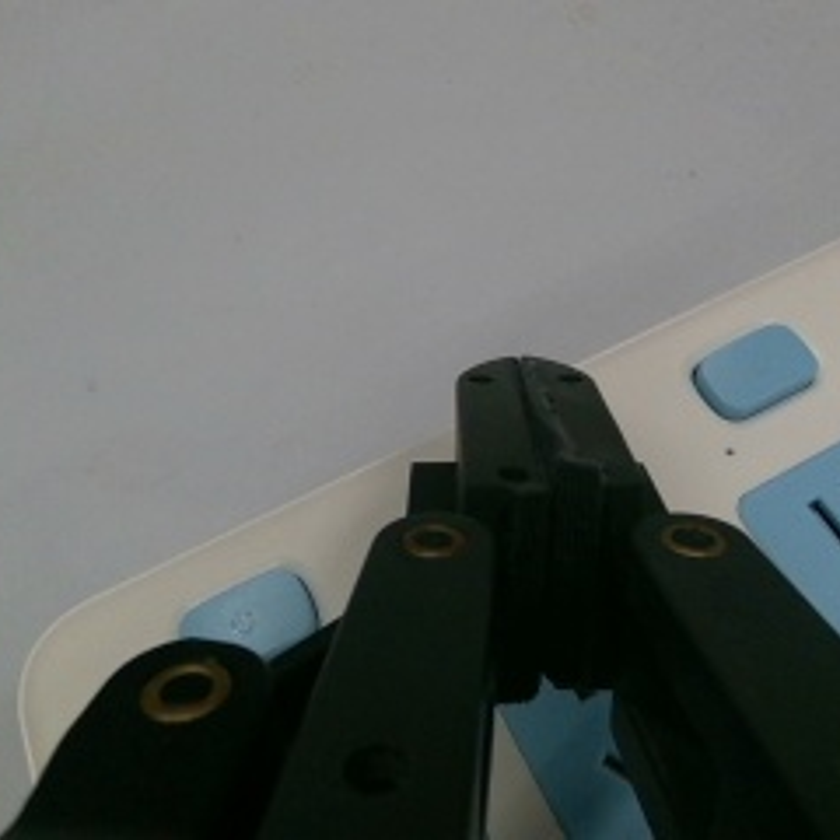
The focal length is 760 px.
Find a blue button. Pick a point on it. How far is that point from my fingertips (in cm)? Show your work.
Where the fingertips would meet: pixel (530, 470), depth: about 11.4 cm
Blue button: pixel (757, 372), depth: about 11.7 cm
Forward = object depth - fingertip depth = 11.7 - 11.4 = 0.3 cm
Right of the fingertips: about 3.5 cm
Down from the fingertips: about -1.5 cm
Distance = sqrt(forward^2 + right^2 + down^2) = sqrt(0.3^2 + 3.5^2 + (-1.5)^2) = 3.8 cm
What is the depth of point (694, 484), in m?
0.110
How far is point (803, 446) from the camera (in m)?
0.112
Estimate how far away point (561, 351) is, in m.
0.158
